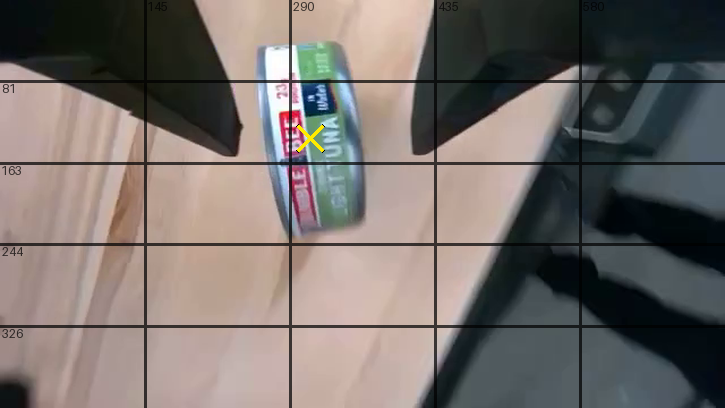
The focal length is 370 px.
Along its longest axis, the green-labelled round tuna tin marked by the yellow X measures 7.1 cm.
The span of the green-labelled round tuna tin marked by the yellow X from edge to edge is 3.3 cm.
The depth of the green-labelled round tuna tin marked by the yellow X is 12.9 cm.
